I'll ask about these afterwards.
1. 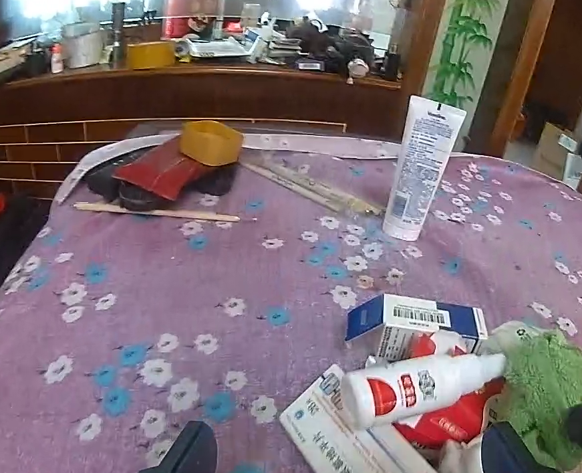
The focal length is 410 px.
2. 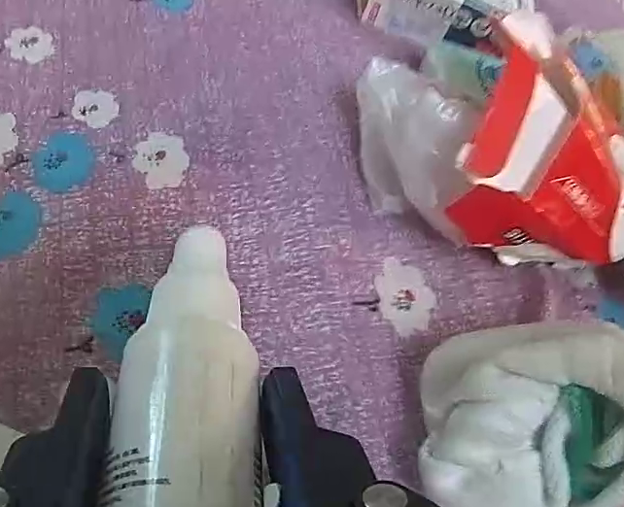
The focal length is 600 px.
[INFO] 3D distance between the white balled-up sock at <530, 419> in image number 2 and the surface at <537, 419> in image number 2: 0.2 cm
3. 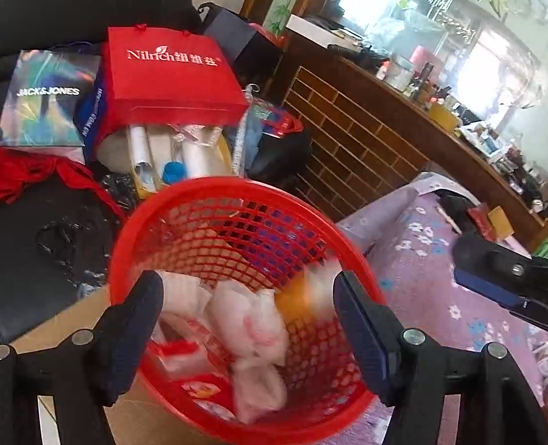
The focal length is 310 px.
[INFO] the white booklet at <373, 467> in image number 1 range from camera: 18.0 cm
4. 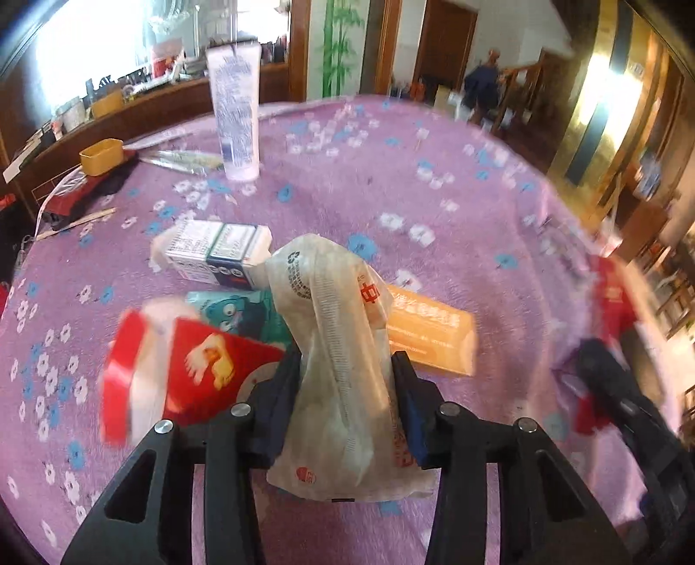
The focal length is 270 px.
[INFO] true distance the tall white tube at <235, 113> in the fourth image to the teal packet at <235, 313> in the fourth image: 21.0 cm
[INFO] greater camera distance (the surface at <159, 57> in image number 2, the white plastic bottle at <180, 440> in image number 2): The surface at <159, 57> in image number 2
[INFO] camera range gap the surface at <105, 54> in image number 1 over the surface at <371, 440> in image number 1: 67.9 cm
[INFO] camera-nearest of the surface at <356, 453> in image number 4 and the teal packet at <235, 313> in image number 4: The surface at <356, 453> in image number 4
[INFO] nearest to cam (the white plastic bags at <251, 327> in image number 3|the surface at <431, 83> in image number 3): The white plastic bags at <251, 327> in image number 3
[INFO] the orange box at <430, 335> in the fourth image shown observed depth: 15.0 cm
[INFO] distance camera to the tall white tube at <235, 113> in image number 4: 21.4 cm
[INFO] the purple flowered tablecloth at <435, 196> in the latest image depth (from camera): 28.7 cm
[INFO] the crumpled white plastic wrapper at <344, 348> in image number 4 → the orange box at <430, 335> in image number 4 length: 8.0 cm
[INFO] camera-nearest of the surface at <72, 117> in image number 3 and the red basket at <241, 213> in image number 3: The red basket at <241, 213> in image number 3
